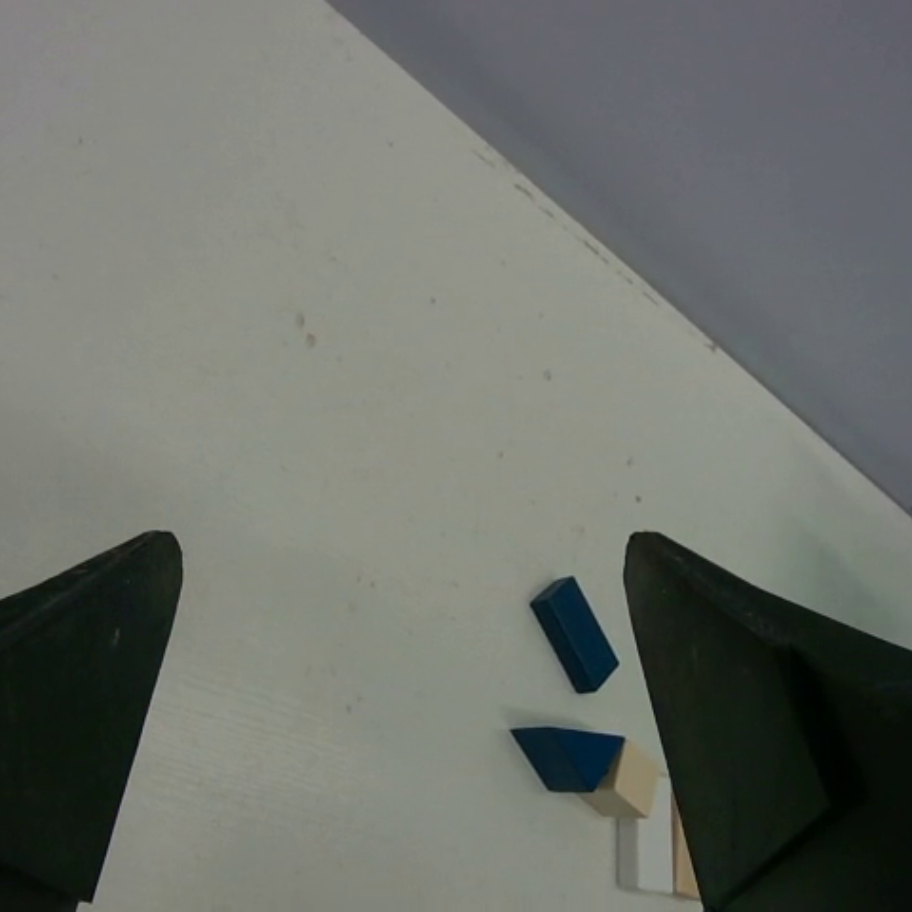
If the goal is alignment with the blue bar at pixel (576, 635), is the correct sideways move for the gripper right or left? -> right
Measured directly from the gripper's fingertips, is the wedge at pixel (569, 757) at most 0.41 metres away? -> yes
